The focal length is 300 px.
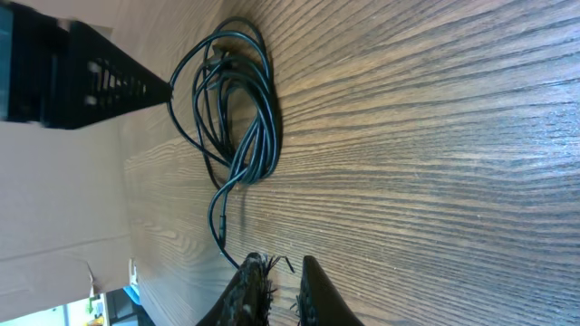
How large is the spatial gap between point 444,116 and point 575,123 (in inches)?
1.87

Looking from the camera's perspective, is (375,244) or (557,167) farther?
(375,244)

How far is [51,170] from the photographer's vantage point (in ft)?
2.574

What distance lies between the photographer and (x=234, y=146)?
316mm

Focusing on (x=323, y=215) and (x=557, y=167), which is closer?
(x=557, y=167)

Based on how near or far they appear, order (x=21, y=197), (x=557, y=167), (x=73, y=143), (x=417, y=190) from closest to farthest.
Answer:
(x=557, y=167), (x=417, y=190), (x=21, y=197), (x=73, y=143)

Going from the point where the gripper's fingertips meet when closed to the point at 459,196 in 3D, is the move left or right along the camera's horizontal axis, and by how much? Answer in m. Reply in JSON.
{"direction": "right", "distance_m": 0.084}

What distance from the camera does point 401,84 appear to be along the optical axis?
6.35 inches

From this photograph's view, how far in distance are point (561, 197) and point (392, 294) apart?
10.2 centimetres

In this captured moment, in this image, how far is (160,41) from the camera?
492mm

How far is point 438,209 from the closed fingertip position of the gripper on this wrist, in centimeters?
9.7

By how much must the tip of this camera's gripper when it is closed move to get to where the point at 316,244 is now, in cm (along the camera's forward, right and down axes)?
(13.3, 2.3, 3.0)

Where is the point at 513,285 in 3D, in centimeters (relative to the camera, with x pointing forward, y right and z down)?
(12.8, 9.9, 5.4)

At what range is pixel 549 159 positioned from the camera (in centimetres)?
11.5

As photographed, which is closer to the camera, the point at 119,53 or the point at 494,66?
the point at 494,66

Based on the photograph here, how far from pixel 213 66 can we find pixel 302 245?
8.08 inches

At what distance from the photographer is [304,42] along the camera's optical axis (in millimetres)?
219

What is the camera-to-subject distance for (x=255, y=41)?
0.865ft

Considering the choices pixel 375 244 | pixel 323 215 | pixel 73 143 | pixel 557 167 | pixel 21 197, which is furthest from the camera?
pixel 73 143

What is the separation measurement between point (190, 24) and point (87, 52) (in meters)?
0.234

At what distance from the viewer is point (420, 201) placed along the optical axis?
0.158m

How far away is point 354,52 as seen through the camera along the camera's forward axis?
184mm

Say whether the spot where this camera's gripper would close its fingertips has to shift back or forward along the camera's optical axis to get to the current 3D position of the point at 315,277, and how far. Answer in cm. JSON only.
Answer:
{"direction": "back", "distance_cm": 2.0}

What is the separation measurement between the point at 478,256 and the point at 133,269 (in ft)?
3.195

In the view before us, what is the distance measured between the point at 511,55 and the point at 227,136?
9.96 inches

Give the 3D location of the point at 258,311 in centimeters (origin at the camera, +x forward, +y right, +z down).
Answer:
(6.5, -0.6, 3.3)

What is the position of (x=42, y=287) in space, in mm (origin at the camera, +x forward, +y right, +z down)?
(746, -628, 323)
